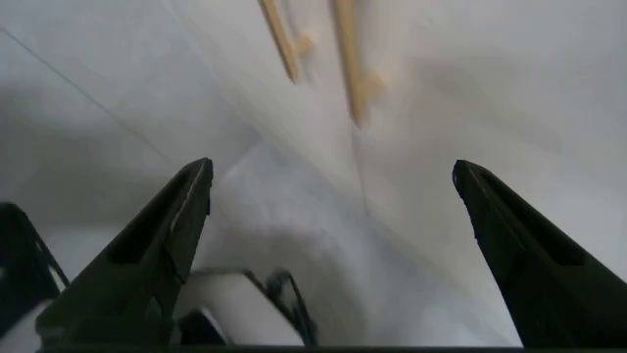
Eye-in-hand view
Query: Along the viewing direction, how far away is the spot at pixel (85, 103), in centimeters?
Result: 57.0
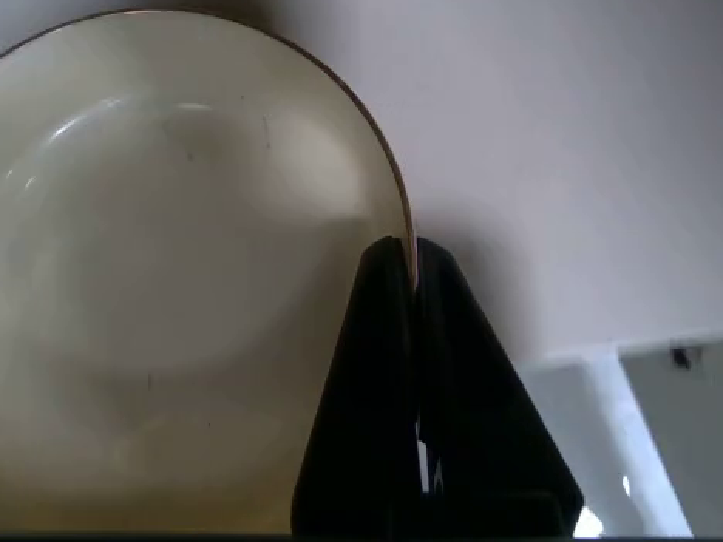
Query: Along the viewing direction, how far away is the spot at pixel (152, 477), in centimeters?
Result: 15.5
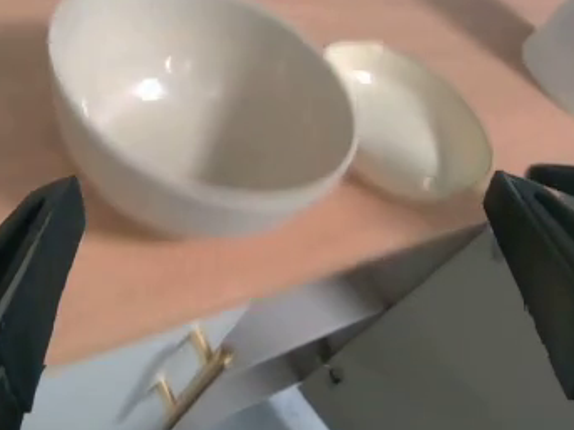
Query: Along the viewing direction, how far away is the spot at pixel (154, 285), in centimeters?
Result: 22.3
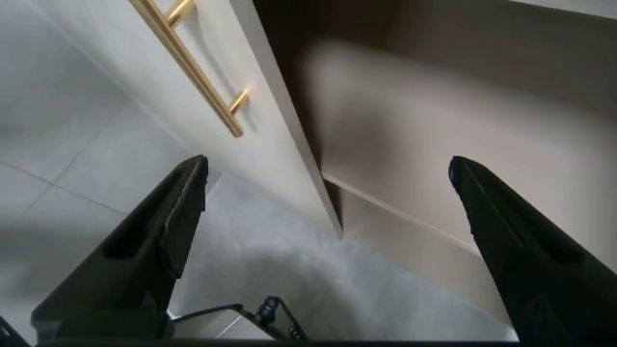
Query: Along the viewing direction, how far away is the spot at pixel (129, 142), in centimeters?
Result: 64.9
